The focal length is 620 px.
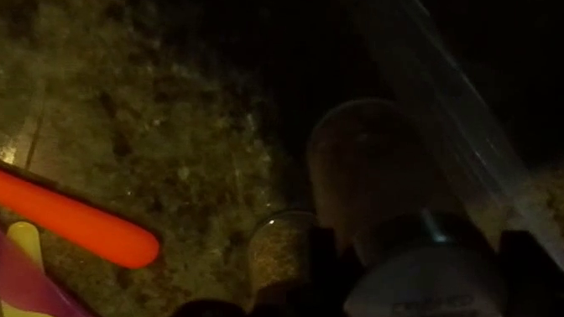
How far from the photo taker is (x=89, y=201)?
270mm

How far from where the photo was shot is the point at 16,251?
27.6 centimetres

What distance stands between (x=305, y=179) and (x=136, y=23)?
0.335ft

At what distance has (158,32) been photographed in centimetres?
23.1

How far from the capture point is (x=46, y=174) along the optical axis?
0.847 feet

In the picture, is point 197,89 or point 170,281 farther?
point 170,281

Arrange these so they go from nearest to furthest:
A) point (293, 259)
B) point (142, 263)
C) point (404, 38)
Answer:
1. point (404, 38)
2. point (293, 259)
3. point (142, 263)

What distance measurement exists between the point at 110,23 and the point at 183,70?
3.1 centimetres

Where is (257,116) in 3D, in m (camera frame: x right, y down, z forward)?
(-0.010, -0.017, 0.259)

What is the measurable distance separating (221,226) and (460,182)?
0.118 m

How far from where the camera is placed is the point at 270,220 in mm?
290

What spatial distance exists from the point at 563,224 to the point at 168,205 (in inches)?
8.28

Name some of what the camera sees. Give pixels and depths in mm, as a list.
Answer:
- purple knife (14,268): 280 mm

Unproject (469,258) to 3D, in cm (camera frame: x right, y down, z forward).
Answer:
(4.6, 2.5, 14.8)

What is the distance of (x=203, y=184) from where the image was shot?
274 millimetres

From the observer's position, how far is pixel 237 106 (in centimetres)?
25.4

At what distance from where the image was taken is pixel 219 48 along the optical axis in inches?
9.40

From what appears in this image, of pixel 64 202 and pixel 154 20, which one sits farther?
pixel 64 202
